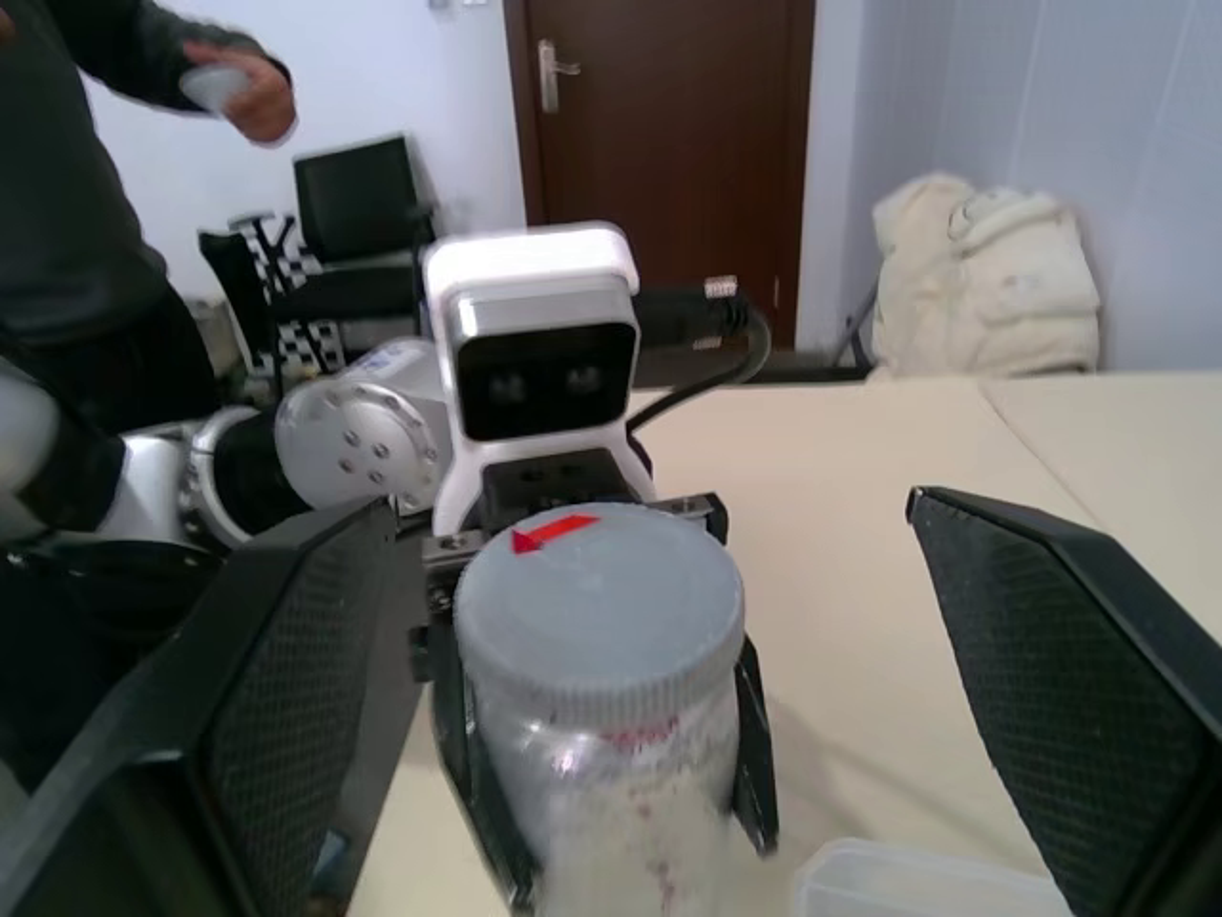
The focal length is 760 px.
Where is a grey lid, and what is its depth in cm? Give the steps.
Pixel: (638, 644)
Edges: (455, 616), (743, 616)
Apparent size = 743 - 455 = 288 px
Real size ~ 4.1 cm
Distance = focal length * real size / apparent size = 760 * 4.1 / 288 = 10.8 cm
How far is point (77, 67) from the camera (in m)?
0.873
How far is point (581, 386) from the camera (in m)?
0.183
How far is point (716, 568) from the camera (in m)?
0.114
